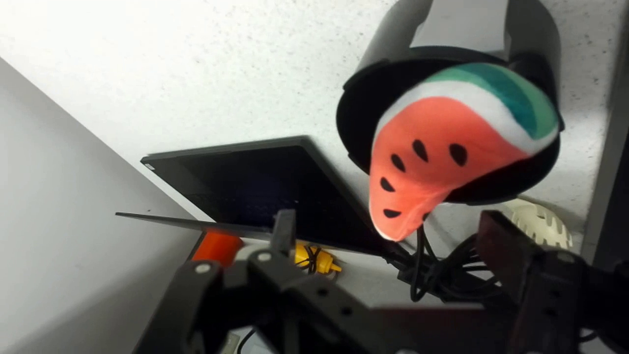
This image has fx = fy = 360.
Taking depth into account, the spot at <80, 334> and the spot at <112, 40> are 59.6 centimetres apart.
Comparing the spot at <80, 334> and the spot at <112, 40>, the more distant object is the spot at <80, 334>.
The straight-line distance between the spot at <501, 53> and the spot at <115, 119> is 55.0 centimetres.
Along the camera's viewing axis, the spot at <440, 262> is 41.9 centimetres out.
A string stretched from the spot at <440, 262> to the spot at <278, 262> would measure 35.0 centimetres.
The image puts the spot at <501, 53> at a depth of 13.8 centimetres.
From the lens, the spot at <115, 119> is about 54.2 centimetres away.
